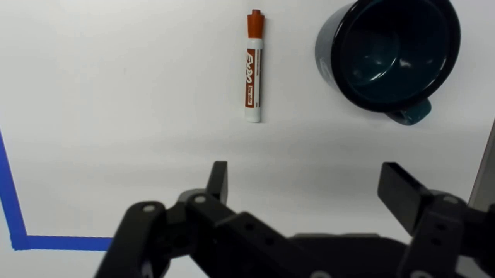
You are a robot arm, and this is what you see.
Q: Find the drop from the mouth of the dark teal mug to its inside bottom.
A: About 3 inches.
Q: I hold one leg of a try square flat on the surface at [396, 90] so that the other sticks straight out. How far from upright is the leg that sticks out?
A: About 84 deg.
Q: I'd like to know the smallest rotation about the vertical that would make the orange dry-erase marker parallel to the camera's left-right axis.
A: About 89 deg.
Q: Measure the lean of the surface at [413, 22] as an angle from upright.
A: About 4 deg.
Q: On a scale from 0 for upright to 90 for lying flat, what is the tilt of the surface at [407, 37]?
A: About 2 deg.
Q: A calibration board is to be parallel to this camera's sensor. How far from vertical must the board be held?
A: About 71 deg.
